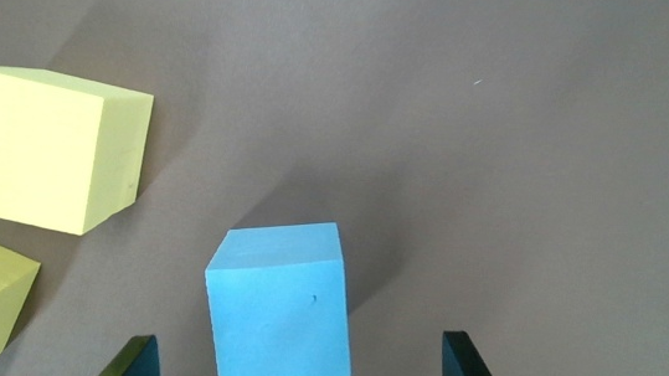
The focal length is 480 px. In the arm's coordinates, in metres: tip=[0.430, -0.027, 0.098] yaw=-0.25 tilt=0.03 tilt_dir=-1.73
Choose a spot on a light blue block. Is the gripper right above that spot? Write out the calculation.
Light blue block: at (276, 289)
Where the gripper would land: (306, 287)
Offset right in the picture: about -0.013 m
Offset up in the picture: about 0.000 m
Picture right, in the arm's axes = (cos(yaw), sin(yaw)) = (cos(-0.25), sin(-0.25)) = (0.969, -0.247)
Picture up, in the arm's axes = (-sin(yaw), cos(yaw)) = (0.247, 0.969)
Move = offset right * picture right + offset up * picture up = -0.013 * (0.969, -0.247) + 0.000 * (0.247, 0.969) = (-0.013, 0.003) m
New position = tip + move = (0.430, -0.027) + (-0.013, 0.003) = (0.417, -0.024) m
Distance to move = sqrt((-0.013)^2 + 0.003^2) = 0.013 m
Lined up (within 0.02 m)? 0.013 < 0.02, so yes
